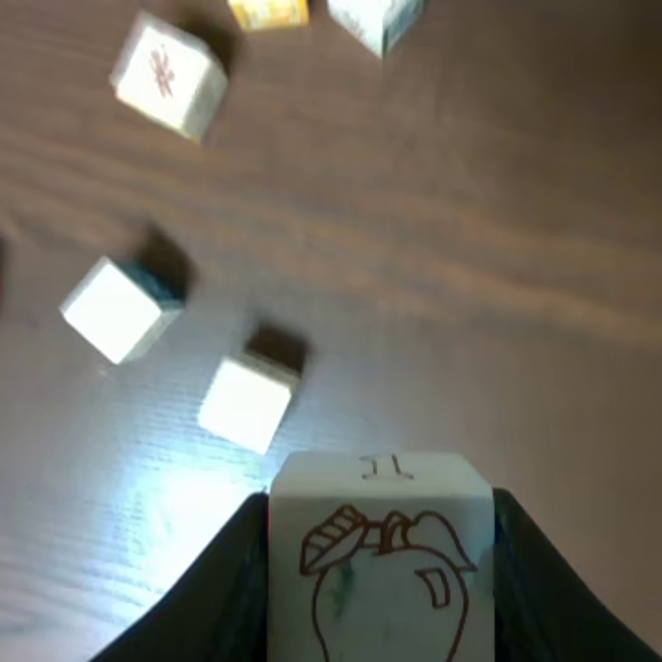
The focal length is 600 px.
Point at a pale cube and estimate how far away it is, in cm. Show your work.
Location: (383, 517)
Edge pixels: (269, 557), (491, 557)
Size in the image = 491 - 269 = 222 px
Real size: about 3.0 cm
Depth = focal length * real size / size in the image = 600 * 3.0 / 222 = 8.1 cm
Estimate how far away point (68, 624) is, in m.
0.285
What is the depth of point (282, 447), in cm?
27.6
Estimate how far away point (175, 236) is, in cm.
26.7
